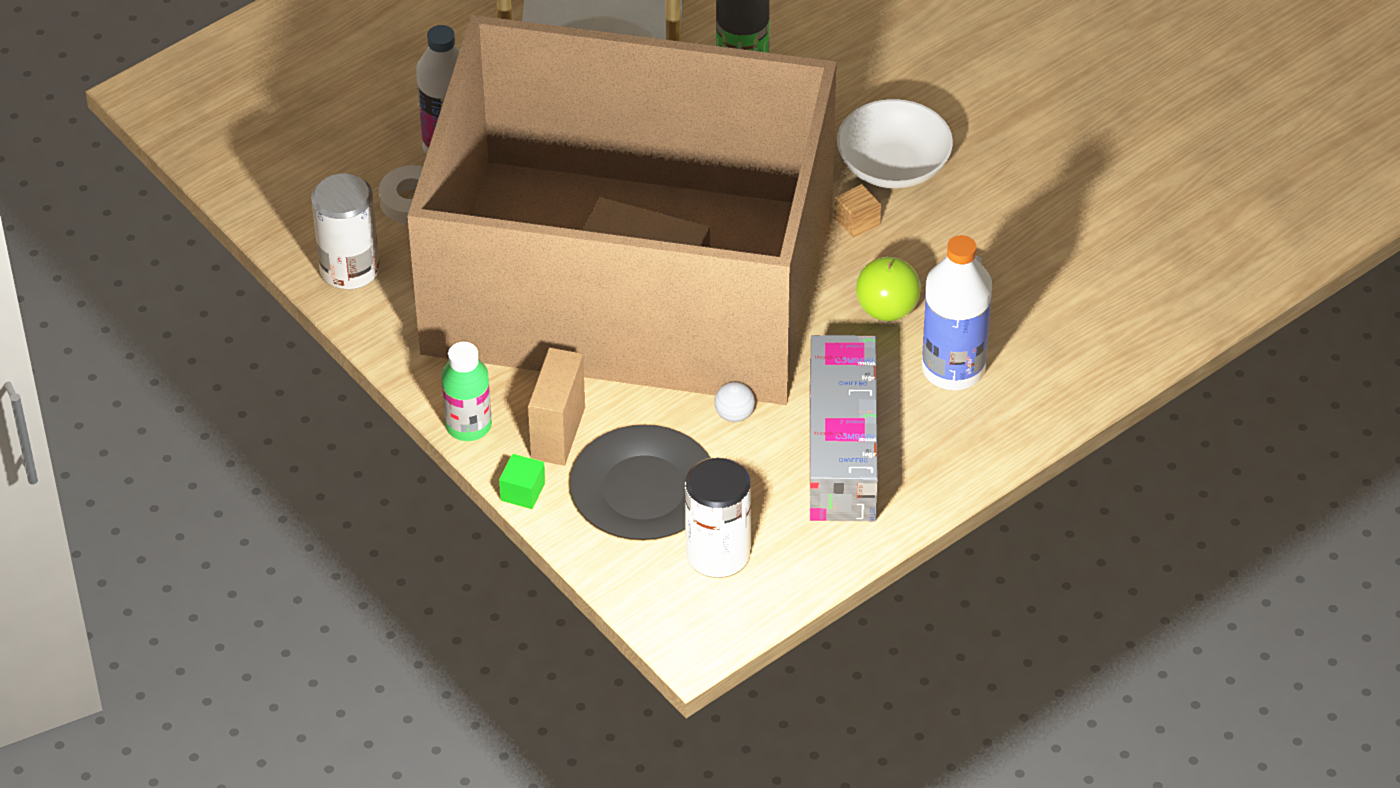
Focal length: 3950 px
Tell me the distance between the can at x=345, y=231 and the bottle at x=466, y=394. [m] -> 0.25 m
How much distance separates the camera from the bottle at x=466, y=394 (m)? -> 4.11 m
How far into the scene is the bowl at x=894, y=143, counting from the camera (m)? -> 4.44 m
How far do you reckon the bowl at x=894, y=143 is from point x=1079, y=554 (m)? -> 0.72 m
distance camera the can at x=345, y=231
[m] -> 4.24 m
